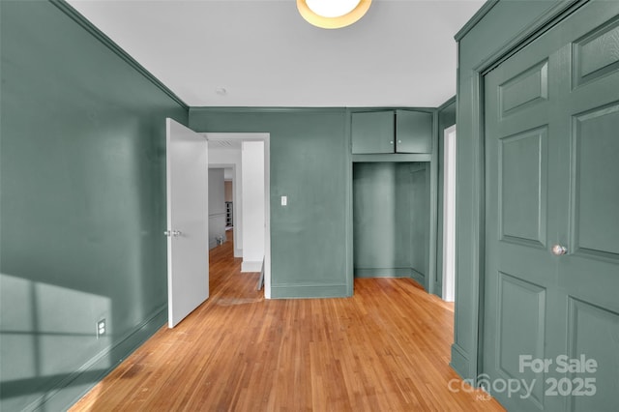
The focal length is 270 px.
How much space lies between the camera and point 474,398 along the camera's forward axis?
5.51 ft

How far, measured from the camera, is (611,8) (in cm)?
103

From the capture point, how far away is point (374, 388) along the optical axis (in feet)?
5.81

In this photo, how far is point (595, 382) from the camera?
110cm

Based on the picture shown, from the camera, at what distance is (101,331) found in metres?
1.88

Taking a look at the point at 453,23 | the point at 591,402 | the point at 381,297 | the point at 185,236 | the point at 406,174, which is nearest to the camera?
the point at 591,402

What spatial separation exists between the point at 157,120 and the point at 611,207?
10.4ft

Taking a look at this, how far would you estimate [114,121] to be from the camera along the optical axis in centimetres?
204

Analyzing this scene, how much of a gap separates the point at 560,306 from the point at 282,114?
3061 millimetres

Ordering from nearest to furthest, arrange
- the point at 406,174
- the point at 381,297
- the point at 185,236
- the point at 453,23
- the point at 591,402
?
the point at 591,402
the point at 453,23
the point at 185,236
the point at 381,297
the point at 406,174

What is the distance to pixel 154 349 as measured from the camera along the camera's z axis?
2262 mm

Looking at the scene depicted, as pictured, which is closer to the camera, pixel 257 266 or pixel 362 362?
pixel 362 362

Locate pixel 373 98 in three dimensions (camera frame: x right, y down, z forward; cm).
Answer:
(73, -122, 310)

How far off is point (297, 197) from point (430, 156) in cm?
178

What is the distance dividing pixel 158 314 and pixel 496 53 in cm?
334

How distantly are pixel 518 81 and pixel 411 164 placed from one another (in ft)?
8.37

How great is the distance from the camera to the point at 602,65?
3.49 ft

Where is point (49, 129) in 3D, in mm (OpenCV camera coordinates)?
(-1436, -425, 1512)

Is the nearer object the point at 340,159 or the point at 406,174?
the point at 340,159

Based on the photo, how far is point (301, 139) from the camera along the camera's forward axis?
135 inches

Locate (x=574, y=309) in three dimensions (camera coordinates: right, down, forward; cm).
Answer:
(114, 45, 117)

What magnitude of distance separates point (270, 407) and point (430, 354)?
4.30 feet

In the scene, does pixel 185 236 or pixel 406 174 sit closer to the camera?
pixel 185 236
